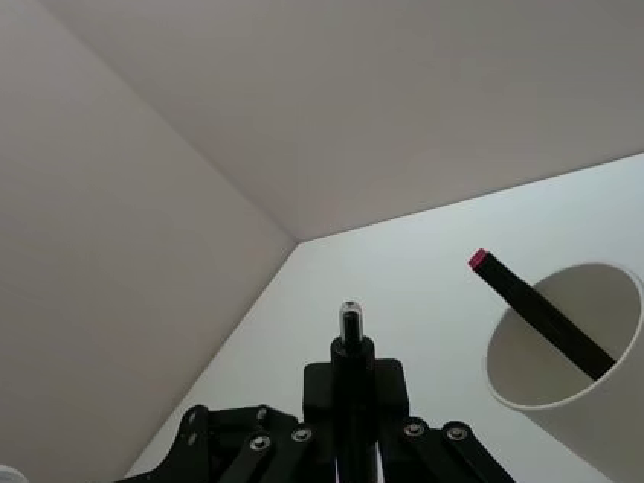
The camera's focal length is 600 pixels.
For the log: distance between the spot at pixel x=321, y=399 and the spot at pixel x=489, y=113 in centimetres? 50.8
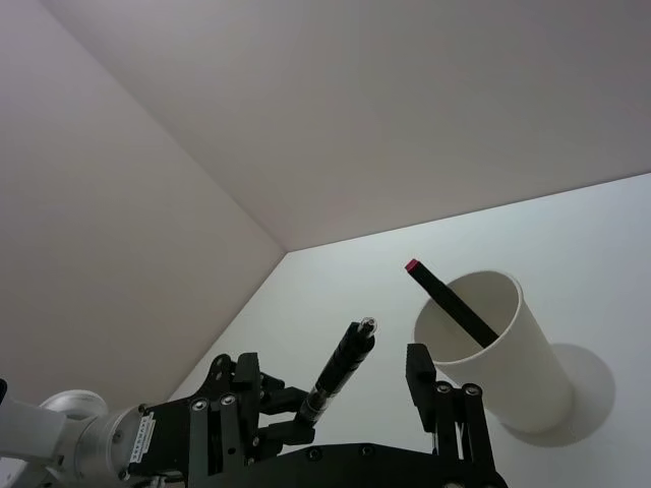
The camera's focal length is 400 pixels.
For the log: distance between the spot at pixel x=80, y=165 and the spot at pixel x=323, y=69 in centimetres? 54.9
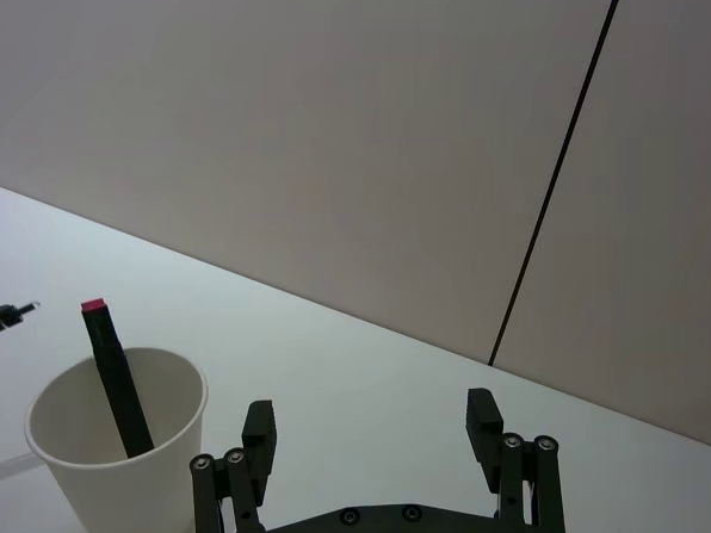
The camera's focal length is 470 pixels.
For the log: distance between the spot at pixel x=239, y=125 and the spot at pixel x=618, y=262 in centimetres? 38.7
